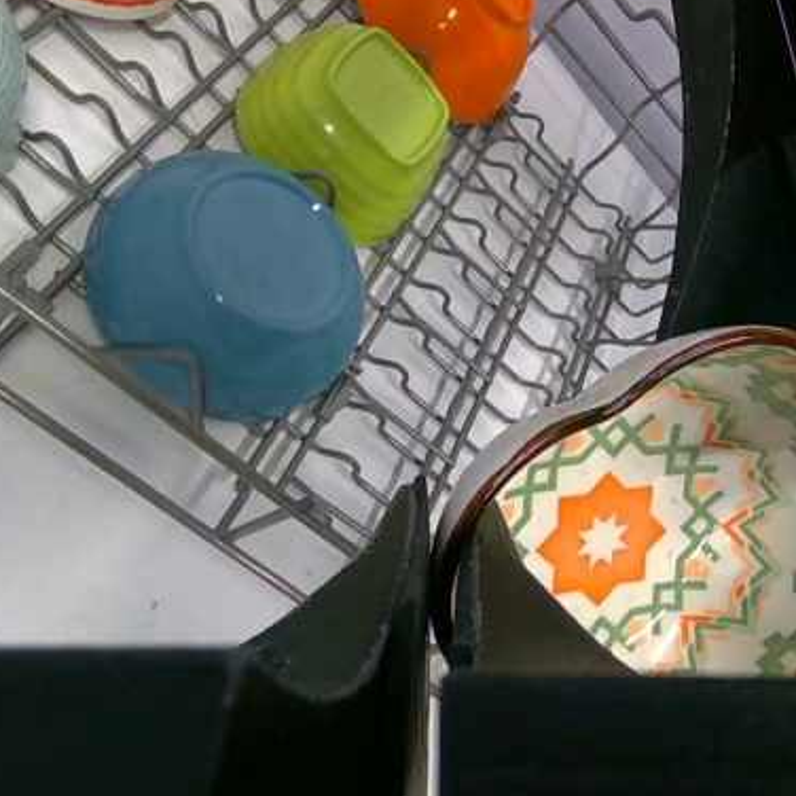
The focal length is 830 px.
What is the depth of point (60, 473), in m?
0.300
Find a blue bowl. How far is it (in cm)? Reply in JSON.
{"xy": [231, 280], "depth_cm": 30.6}
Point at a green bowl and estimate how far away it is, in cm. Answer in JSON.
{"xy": [346, 119], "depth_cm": 37.2}
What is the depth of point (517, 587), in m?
0.098
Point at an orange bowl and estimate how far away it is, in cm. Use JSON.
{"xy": [443, 9], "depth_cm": 43.6}
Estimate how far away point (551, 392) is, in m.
0.472
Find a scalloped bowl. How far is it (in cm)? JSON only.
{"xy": [682, 534], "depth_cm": 17.5}
